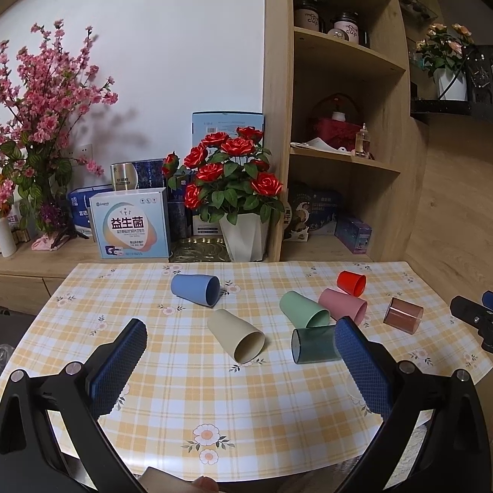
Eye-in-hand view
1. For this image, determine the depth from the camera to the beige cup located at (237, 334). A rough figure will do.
roughly 38 cm
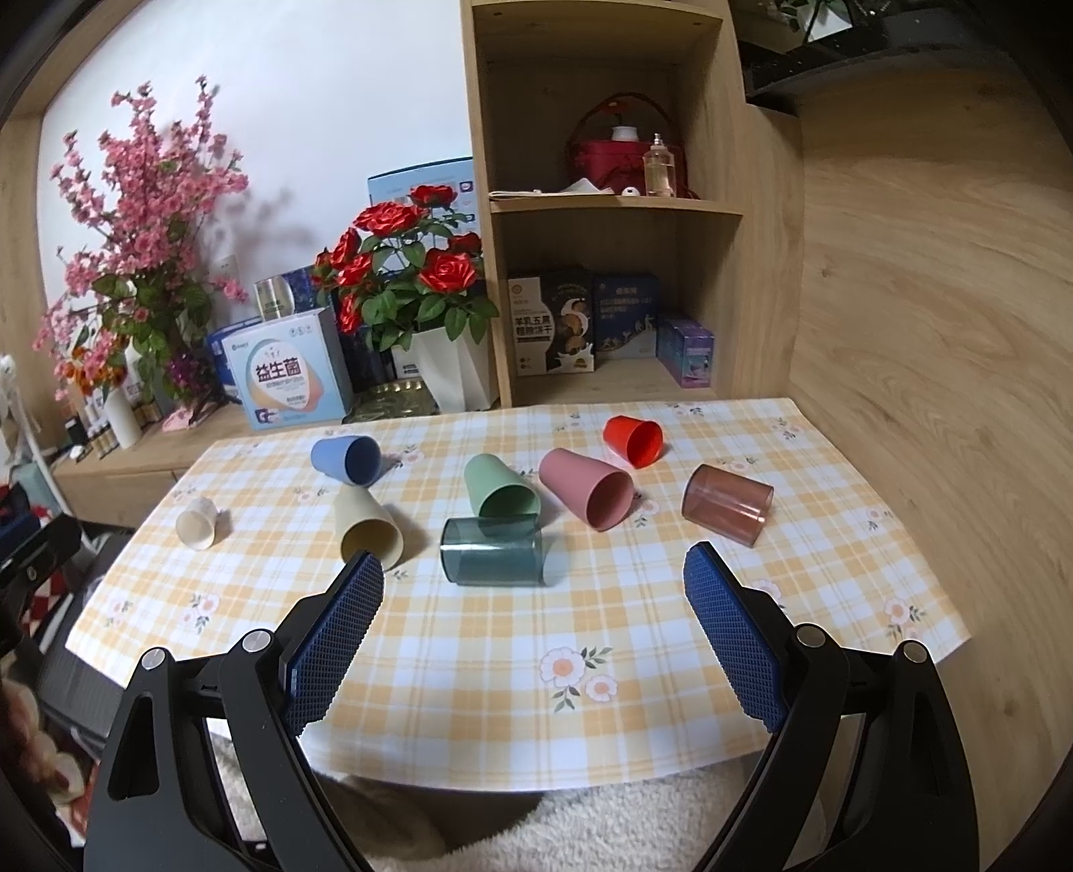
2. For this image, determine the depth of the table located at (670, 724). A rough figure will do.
roughly 25 cm
